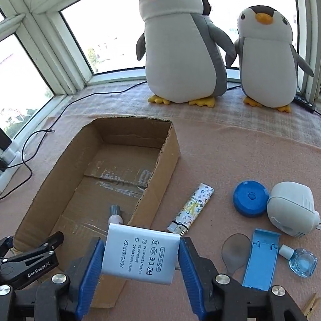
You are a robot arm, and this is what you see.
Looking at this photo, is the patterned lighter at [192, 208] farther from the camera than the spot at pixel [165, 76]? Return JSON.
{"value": false}
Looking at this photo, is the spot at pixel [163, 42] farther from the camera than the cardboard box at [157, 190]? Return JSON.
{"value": true}
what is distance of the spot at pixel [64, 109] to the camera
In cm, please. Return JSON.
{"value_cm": 54.8}
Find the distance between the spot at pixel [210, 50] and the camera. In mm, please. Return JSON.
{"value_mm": 324}
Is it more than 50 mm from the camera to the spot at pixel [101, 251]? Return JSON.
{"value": true}
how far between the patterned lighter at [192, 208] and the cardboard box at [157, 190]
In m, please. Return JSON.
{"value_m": 0.050}
